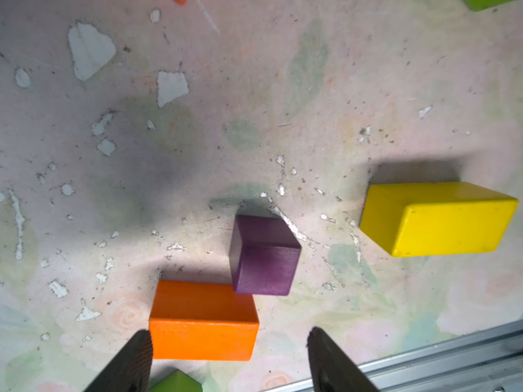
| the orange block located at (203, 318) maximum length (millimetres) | 58 |
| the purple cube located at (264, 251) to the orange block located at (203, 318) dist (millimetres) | 50 |
